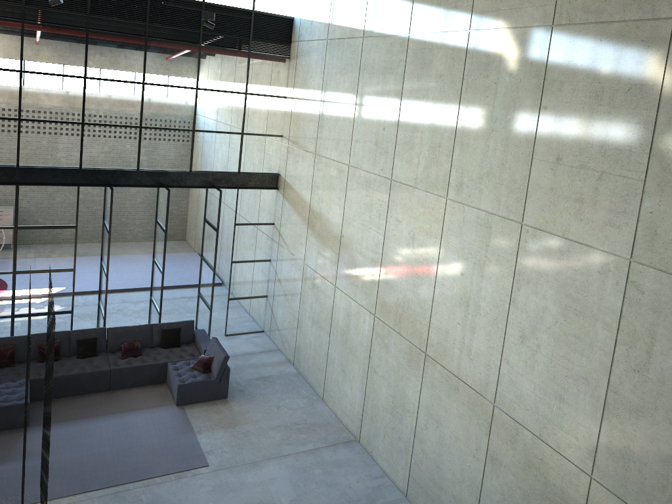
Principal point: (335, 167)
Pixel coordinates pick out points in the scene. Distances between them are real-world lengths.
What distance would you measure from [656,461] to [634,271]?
5.59 ft

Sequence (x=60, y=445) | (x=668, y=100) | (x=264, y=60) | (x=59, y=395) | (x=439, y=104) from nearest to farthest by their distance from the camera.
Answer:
(x=668, y=100) < (x=439, y=104) < (x=60, y=445) < (x=59, y=395) < (x=264, y=60)

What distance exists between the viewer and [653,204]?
5.36 meters

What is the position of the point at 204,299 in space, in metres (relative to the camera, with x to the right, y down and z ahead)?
(-2.96, 2.97, 12.96)

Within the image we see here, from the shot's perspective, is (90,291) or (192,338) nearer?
(192,338)

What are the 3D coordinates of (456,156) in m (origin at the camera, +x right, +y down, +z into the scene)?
(1.64, -0.15, 7.83)

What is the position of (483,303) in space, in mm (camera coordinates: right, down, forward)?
(1869, 1713, 7274)

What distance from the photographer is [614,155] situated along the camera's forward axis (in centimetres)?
573

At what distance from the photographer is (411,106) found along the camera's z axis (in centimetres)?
879

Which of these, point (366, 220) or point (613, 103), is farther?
point (366, 220)

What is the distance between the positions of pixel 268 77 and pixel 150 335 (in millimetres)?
5928

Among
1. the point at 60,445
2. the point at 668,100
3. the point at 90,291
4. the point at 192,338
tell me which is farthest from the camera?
the point at 90,291

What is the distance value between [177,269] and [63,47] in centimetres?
836

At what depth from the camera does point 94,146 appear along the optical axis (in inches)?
447

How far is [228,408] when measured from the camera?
10407mm

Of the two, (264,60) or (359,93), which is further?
(264,60)

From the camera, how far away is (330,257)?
35.9ft

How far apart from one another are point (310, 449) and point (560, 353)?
16.6 ft

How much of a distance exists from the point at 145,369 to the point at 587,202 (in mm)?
8533

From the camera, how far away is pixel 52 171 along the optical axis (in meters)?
11.1

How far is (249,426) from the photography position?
994 centimetres

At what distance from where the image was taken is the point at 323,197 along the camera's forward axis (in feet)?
37.0

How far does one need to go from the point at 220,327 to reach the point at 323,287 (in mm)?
3958
